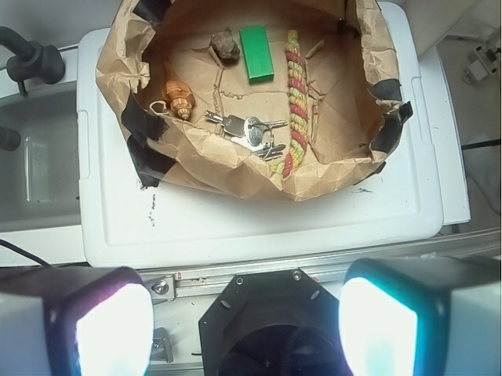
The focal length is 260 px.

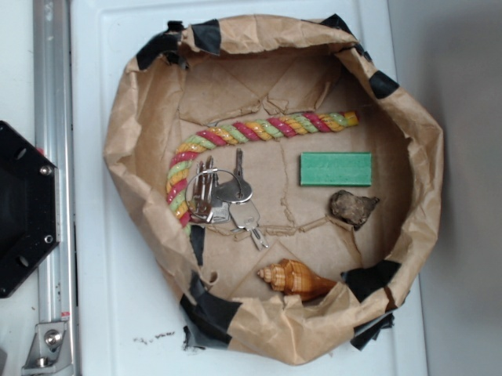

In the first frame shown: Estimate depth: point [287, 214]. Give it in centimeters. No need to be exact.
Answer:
29 cm.
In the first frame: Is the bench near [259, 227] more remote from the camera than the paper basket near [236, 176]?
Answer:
Yes.
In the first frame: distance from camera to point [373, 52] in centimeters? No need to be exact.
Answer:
20 cm.
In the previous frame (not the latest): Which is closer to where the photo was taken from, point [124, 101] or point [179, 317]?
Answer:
Point [124, 101].
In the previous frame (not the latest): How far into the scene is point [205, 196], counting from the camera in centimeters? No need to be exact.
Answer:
30 cm.
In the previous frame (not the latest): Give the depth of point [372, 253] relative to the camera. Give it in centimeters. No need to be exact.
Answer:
29 cm.
